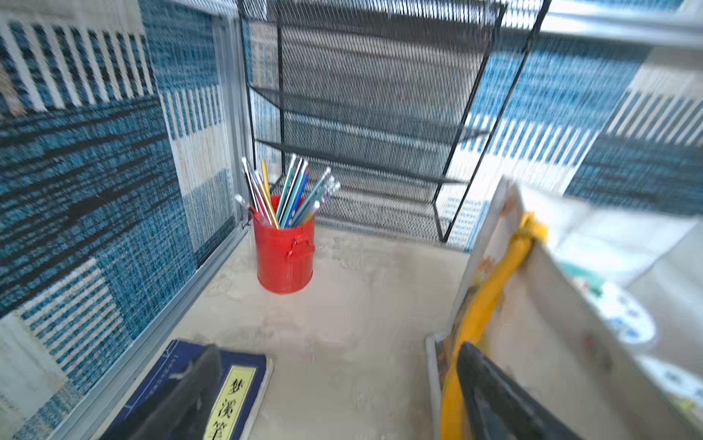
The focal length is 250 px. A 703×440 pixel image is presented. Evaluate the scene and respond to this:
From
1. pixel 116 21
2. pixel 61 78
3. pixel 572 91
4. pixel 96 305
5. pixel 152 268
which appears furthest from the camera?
pixel 572 91

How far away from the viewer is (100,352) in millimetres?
301

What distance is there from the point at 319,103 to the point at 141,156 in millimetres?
288

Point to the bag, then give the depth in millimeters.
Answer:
(551, 334), 131 millimeters

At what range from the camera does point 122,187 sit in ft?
0.949

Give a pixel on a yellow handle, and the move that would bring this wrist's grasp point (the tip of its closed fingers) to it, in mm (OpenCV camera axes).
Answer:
(483, 312), offset (102, 15, 79)

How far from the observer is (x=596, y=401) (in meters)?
0.104

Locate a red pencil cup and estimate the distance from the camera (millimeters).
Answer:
(285,259), 353 millimeters

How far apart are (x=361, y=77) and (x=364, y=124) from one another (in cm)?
7.4

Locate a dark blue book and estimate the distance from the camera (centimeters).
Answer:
(228, 384), 26.4 centimeters

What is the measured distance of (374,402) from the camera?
0.901ft

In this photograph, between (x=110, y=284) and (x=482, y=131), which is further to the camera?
(x=482, y=131)

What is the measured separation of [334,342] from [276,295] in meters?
0.114

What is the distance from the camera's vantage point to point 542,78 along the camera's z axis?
385mm

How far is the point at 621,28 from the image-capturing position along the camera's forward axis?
31.9 centimetres

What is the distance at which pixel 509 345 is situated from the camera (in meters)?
0.163

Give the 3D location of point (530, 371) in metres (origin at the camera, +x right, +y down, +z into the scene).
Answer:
(0.111, 0.086, 0.143)

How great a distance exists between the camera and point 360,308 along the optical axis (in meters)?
0.374

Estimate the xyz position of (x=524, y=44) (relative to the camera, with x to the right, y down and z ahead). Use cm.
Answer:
(27.8, -23.7, 36.7)

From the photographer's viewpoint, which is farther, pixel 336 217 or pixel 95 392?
pixel 336 217

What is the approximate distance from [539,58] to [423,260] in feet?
1.166
